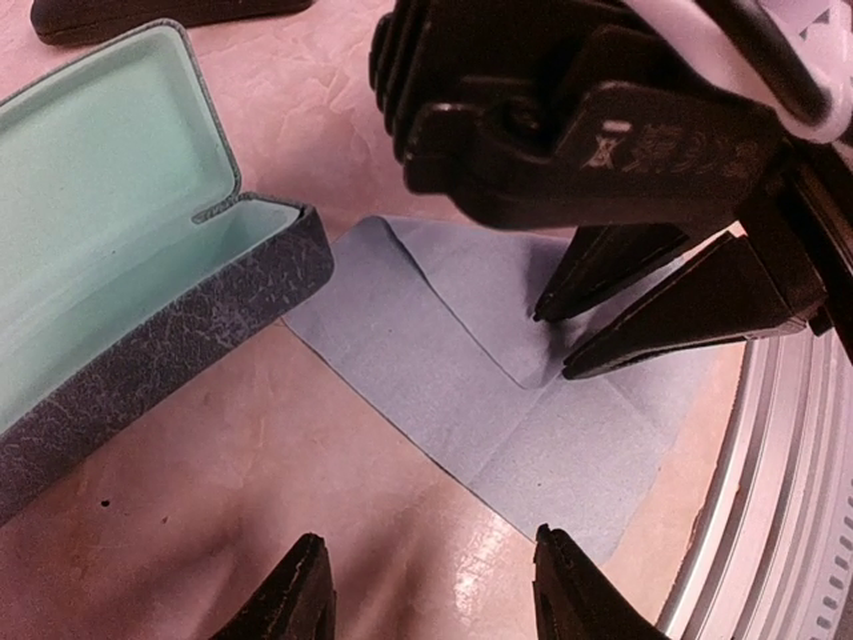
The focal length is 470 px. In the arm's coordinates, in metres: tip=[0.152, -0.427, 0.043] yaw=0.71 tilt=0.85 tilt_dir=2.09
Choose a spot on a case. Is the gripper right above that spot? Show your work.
Case: pixel (143, 267)
Going straight down, the gripper lands at: (406, 540)
Error right in the image ≈ -0.085 m
Error up in the image ≈ 0.077 m
Image right, in the arm's axes = (cos(yaw), sin(yaw)) = (cos(0.71), sin(0.71)) = (0.758, 0.652)
Image up, in the arm's axes = (-sin(yaw), cos(yaw)) = (-0.652, 0.758)
Move = error right × image right + error up × image up = -0.085 × (0.758, 0.652) + 0.077 × (-0.652, 0.758) = (-0.115, 0.003) m
New position = tip + move = (0.152, -0.427) + (-0.115, 0.003) = (0.037, -0.424) m
Length of the move = √((-0.115)² + 0.003²) = 0.115 m
Lined up (within 0.02 m)? 0.115 ≥ 0.02, so no
